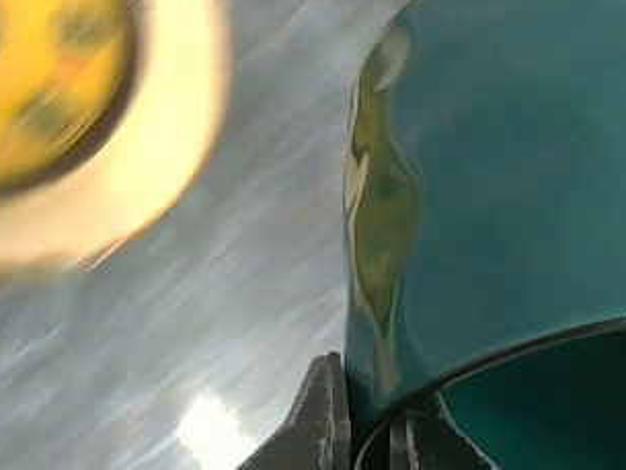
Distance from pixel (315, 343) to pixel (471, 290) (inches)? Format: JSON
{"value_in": 10.3}

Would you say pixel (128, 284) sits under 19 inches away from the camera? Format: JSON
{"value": true}

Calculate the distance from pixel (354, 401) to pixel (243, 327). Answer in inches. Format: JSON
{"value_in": 9.3}

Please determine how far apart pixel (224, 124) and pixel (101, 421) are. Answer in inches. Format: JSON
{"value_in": 5.5}

